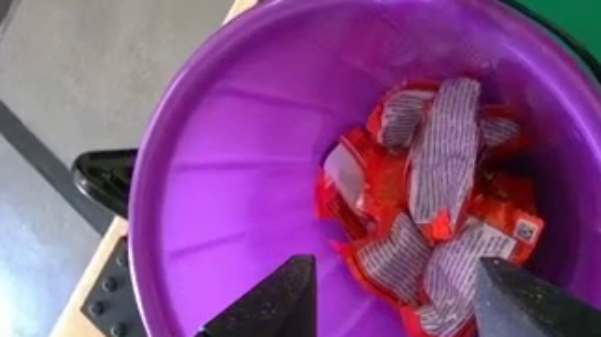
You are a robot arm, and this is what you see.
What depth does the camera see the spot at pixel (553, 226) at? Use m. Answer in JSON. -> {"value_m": 0.25}
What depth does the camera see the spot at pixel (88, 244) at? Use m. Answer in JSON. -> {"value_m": 1.53}
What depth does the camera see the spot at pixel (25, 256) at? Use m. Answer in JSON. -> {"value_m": 1.63}
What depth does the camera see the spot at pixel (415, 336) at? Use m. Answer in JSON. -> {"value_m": 0.27}
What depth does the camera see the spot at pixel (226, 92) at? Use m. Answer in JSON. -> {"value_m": 0.21}
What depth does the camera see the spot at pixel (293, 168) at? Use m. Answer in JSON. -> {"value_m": 0.28}
